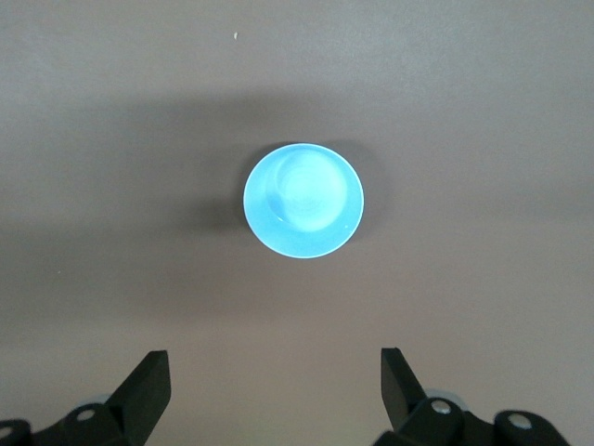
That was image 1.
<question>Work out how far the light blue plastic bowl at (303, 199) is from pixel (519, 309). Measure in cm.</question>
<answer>29.6</answer>
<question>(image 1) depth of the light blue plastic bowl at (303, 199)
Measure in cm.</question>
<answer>39.1</answer>
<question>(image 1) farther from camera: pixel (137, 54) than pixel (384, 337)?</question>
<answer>No</answer>
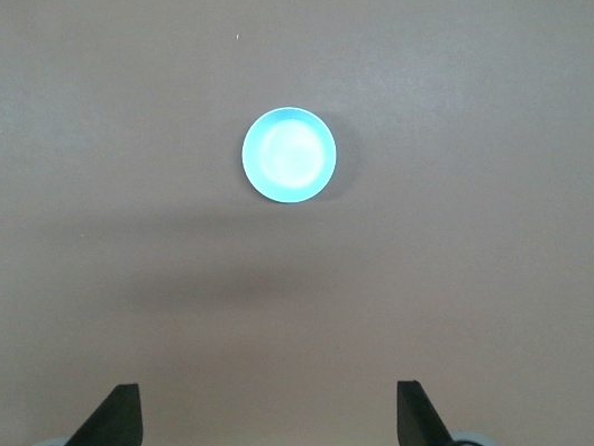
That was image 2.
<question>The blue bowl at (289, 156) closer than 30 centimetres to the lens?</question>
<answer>No</answer>
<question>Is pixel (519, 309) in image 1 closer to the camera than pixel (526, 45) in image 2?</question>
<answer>Yes</answer>
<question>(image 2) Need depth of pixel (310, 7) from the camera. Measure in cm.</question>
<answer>55.9</answer>
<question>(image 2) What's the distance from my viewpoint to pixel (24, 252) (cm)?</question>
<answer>64.4</answer>
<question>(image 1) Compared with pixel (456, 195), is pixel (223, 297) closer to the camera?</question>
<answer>No</answer>
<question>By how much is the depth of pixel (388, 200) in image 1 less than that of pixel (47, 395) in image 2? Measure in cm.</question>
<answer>29.2</answer>
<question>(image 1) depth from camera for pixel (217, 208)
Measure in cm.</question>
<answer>40.7</answer>
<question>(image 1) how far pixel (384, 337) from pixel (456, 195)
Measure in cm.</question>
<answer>20.0</answer>
